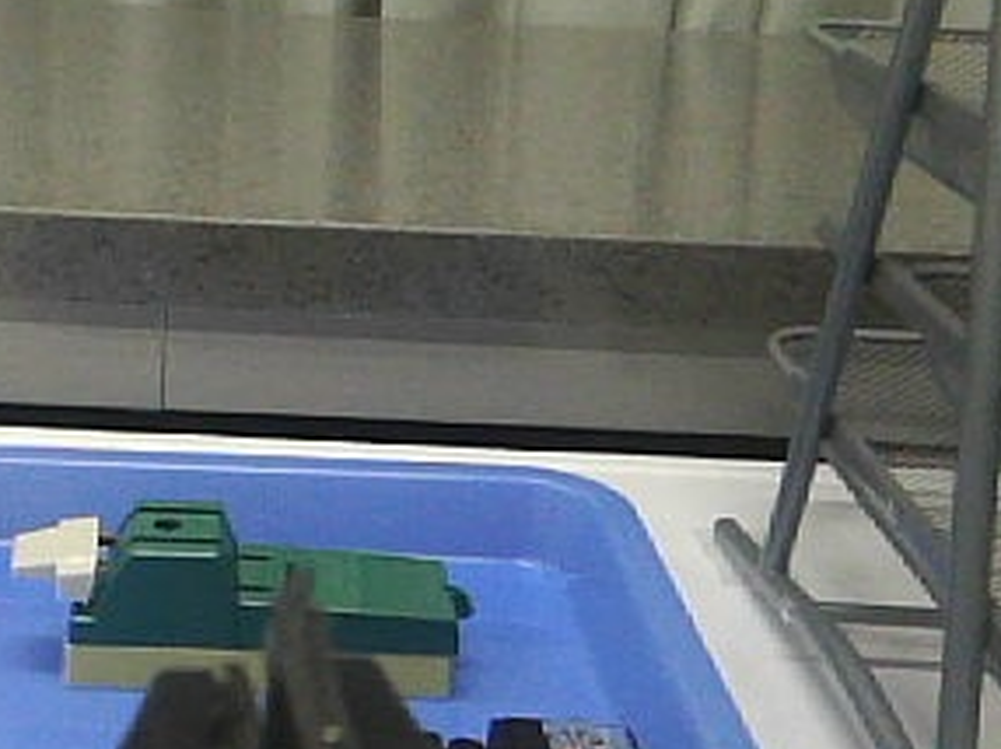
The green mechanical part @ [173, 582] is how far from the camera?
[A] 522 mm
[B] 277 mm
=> A
